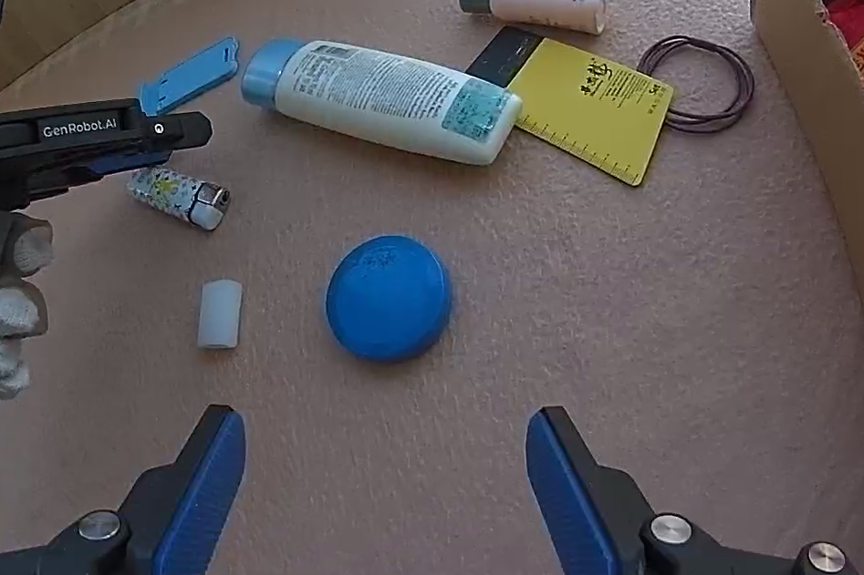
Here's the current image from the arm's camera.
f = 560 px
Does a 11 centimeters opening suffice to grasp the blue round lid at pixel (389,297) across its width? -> Yes
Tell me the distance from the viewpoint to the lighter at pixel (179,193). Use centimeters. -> Roughly 28.7 centimeters.
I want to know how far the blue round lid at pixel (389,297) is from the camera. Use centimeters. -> It's 21.2 centimeters away.
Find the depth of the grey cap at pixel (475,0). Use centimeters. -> The camera is 25.1 centimeters from the grey cap at pixel (475,0).
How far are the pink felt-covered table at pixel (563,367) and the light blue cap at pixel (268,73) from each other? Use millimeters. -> Straight line: 196 millimeters.
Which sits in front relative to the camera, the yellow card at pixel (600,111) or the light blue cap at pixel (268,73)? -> That would be the yellow card.
